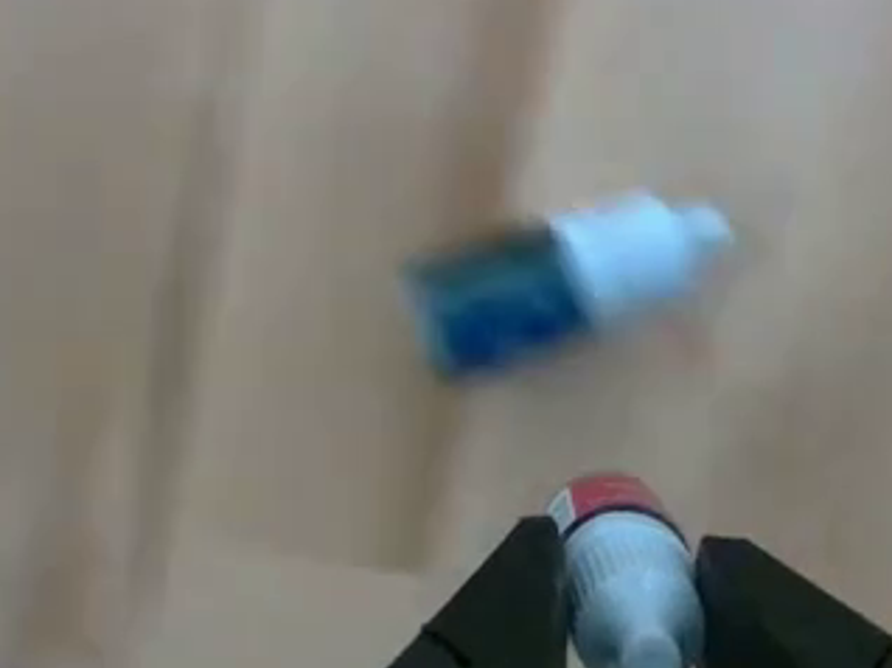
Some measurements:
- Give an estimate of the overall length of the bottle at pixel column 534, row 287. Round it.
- 5cm.
